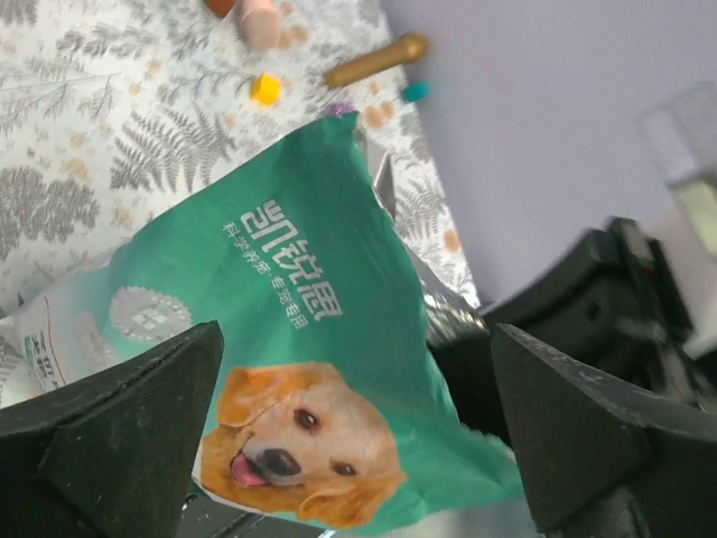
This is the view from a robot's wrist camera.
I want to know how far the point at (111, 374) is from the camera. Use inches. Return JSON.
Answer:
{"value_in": 3.9}
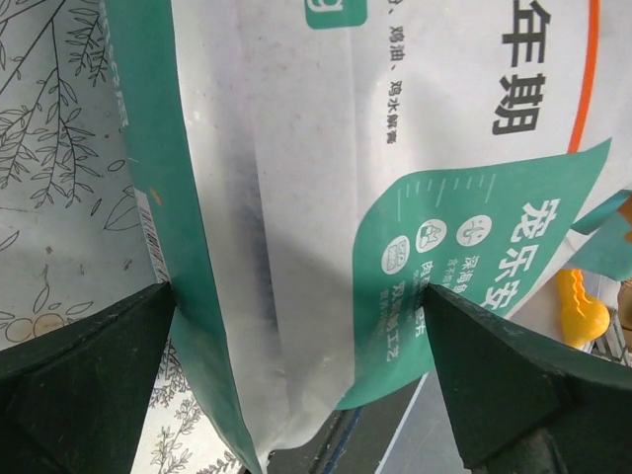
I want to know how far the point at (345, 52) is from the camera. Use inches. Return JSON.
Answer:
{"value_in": 3.8}
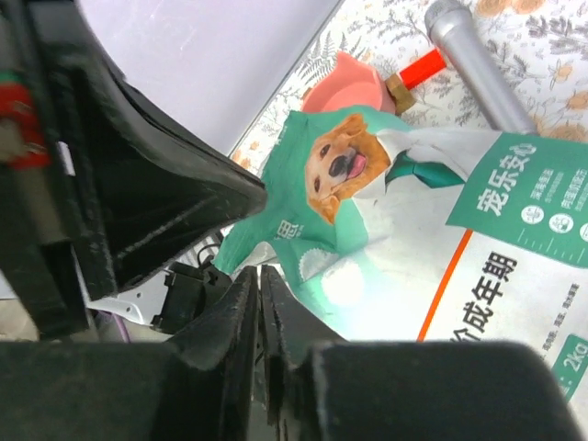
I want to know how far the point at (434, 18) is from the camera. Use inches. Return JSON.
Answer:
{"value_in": 19.1}
